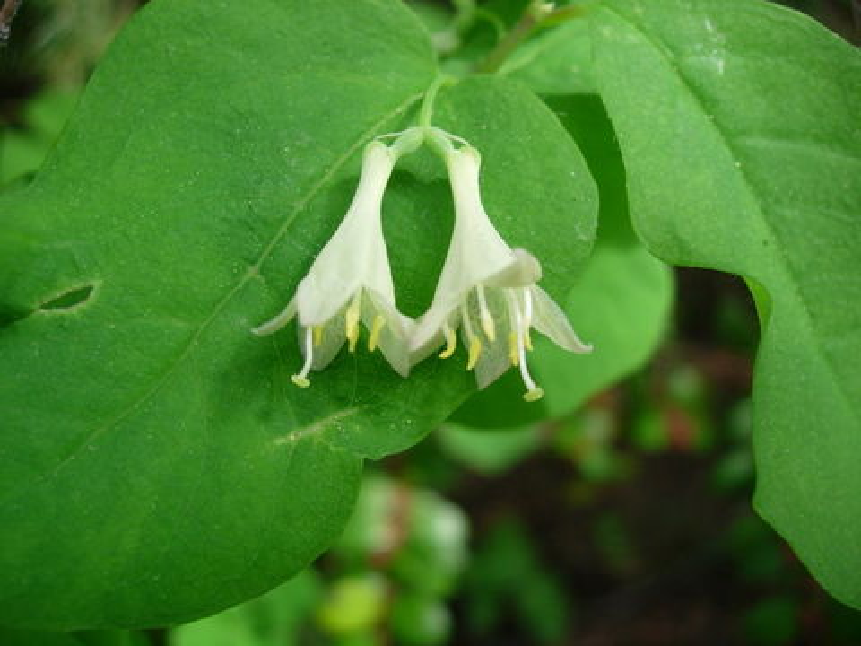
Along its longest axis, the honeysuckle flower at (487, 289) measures 19 mm.
